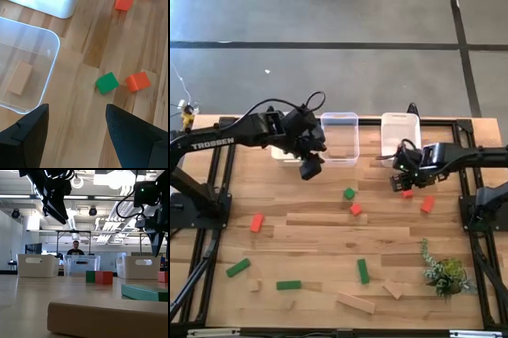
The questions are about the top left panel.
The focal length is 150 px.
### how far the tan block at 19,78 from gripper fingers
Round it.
0.21m

